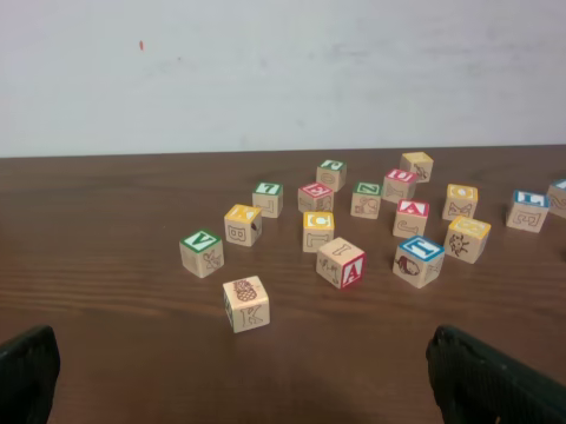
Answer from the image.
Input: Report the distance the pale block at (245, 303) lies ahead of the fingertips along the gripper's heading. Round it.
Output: Approx. 6 inches
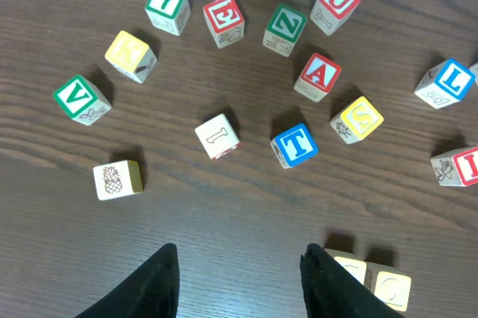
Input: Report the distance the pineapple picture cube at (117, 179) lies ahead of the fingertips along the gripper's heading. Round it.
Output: Approx. 6 inches
